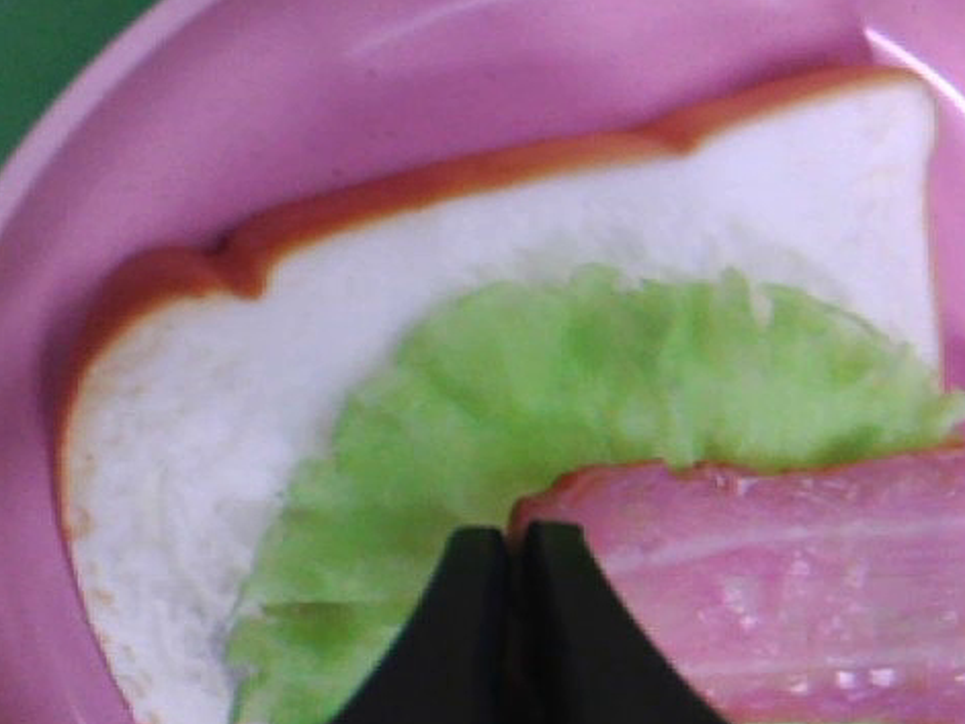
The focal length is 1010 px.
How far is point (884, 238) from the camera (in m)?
0.15
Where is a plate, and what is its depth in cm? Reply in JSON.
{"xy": [400, 27], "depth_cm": 13.6}
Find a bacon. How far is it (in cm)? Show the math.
Position in the image: (892, 591)
Edge pixels: (798, 473), (820, 722)
Apparent size = sqrt((820 - 798)**2 + (722 - 473)**2) = 250 px
Real size ~ 3.7 cm
Depth = focal length * real size / apparent size = 1010 * 3.7 / 250 = 14.9 cm
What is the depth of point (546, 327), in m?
0.14
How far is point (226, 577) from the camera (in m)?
0.14
